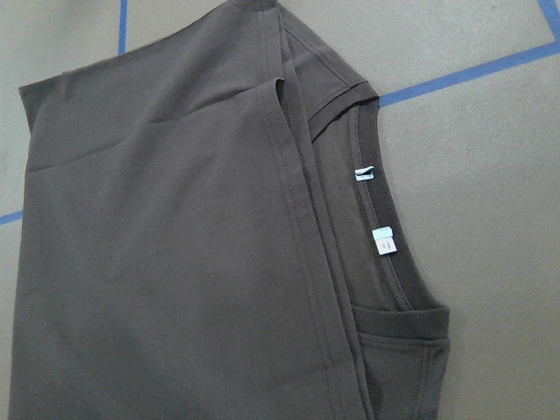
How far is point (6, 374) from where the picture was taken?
37.4 cm

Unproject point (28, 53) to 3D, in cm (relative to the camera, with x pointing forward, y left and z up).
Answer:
(53.8, 33.8, 20.7)

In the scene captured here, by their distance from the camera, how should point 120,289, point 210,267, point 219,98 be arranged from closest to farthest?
1. point 210,267
2. point 120,289
3. point 219,98

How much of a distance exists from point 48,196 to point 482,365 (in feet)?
1.40

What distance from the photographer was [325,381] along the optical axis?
0.27 m

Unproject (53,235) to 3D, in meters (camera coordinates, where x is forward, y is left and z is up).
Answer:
(0.408, 0.229, -0.027)

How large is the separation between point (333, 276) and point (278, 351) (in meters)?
0.07

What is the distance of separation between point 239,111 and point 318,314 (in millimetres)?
197

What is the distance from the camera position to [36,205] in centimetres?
43.3

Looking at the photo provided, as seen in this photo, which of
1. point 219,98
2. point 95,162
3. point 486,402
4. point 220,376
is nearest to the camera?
point 486,402

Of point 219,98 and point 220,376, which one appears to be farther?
point 219,98

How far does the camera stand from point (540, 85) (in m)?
0.28

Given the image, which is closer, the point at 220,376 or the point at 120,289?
the point at 220,376

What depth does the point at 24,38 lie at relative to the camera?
555 millimetres

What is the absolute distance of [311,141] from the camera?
0.34 metres

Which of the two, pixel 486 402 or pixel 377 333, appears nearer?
pixel 486 402

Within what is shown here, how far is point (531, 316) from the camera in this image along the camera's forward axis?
24.1cm

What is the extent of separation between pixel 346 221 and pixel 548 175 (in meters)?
0.13

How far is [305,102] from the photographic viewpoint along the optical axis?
350mm

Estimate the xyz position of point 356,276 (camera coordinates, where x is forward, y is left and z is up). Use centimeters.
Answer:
(28.5, -5.3, -4.8)

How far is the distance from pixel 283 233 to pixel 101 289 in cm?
17.7

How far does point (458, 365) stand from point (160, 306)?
0.23 metres

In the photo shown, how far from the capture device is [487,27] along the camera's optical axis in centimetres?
31.1
